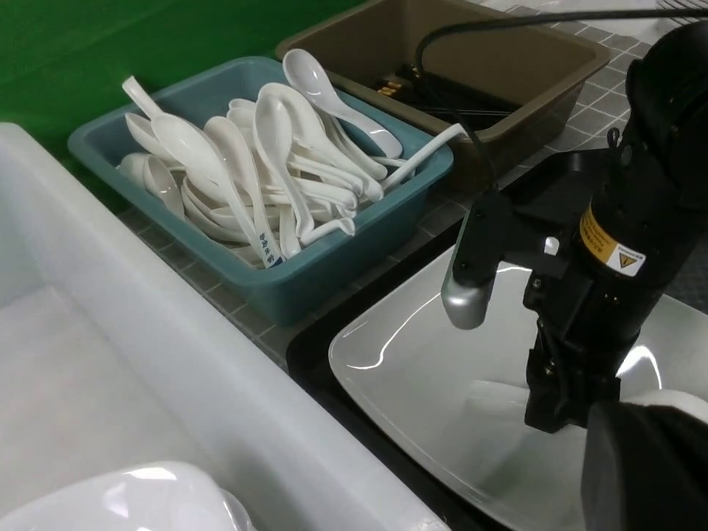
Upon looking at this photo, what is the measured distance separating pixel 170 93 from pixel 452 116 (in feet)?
0.996

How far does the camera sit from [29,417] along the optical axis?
515 millimetres

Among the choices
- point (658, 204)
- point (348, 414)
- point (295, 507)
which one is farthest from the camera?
point (348, 414)

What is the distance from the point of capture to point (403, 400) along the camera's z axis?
19.10 inches

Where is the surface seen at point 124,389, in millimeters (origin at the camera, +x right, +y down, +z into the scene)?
(-177, 96, 525)

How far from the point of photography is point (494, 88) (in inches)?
31.07

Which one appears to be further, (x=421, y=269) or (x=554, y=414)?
(x=421, y=269)

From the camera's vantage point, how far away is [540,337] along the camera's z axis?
0.394m

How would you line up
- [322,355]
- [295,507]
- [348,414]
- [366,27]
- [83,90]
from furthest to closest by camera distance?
1. [366,27]
2. [83,90]
3. [322,355]
4. [348,414]
5. [295,507]

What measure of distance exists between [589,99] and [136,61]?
502mm

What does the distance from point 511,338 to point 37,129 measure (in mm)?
462

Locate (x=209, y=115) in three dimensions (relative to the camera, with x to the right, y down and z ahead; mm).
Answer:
(-152, -159, 717)

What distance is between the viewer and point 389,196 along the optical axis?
1.768ft

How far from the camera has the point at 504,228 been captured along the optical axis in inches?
14.05

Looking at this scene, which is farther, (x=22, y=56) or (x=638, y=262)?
(x=22, y=56)

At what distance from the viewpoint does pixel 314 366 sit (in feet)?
1.707

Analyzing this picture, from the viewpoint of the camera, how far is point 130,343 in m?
0.502

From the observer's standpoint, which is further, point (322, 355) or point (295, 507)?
point (322, 355)

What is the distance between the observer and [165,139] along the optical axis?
0.587 meters

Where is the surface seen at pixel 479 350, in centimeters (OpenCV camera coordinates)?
(9.9, 6.7, 51.7)

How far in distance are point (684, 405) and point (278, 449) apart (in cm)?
27.6

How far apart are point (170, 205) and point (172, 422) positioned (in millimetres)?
190

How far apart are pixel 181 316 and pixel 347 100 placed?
0.342m
